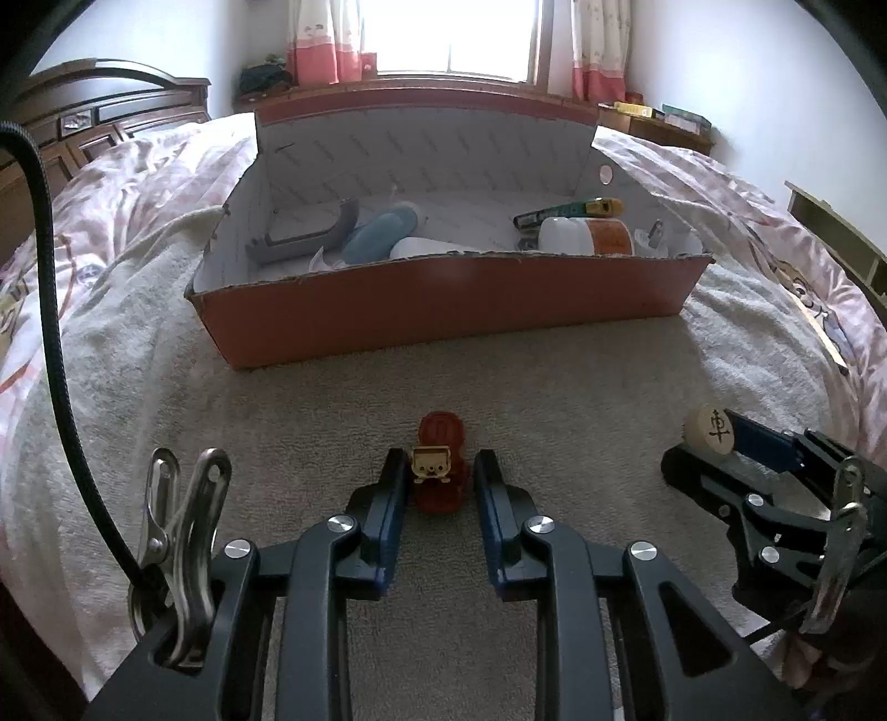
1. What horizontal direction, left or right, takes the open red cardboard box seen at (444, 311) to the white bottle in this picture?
right
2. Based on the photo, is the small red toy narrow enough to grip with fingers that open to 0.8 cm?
no
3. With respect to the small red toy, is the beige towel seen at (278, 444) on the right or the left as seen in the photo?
left
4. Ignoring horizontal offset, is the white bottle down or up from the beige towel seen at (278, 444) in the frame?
up
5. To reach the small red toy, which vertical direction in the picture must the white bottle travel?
down
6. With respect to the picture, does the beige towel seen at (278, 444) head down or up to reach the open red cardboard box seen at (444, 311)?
up
